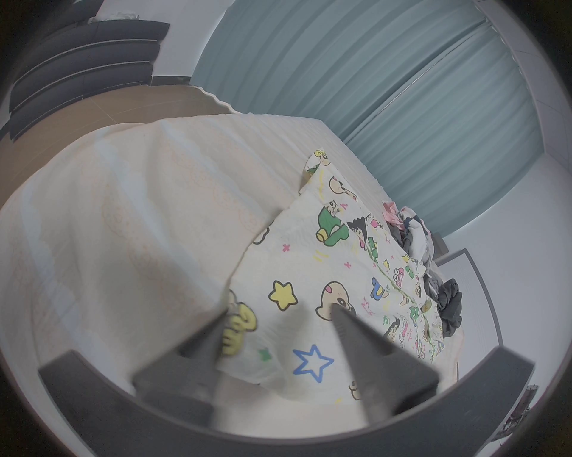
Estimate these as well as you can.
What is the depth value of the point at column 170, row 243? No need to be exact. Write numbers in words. Eight centimetres.
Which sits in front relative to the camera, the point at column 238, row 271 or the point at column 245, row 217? The point at column 238, row 271.
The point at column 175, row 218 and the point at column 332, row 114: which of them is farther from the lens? The point at column 332, row 114.
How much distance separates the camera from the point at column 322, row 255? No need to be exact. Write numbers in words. Fourteen centimetres.
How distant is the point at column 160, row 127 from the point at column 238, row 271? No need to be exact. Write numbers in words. Eighteen centimetres.
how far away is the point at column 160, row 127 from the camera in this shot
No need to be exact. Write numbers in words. Twelve centimetres.
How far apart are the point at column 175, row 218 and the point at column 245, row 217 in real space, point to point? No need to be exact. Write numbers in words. Six centimetres.
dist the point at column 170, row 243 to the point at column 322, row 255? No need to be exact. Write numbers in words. Twelve centimetres.
